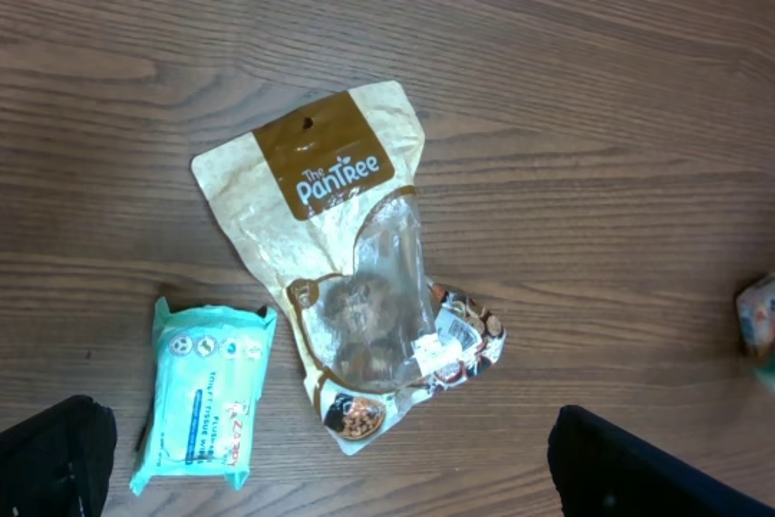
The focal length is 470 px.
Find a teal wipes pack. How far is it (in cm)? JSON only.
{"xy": [204, 388], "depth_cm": 29.3}
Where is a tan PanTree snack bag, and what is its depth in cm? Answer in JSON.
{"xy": [355, 244], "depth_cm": 30.1}
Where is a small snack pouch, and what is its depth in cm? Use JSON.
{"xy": [448, 345], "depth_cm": 30.6}
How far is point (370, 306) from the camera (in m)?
0.31
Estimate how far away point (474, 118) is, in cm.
34.6
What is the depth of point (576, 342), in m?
0.41
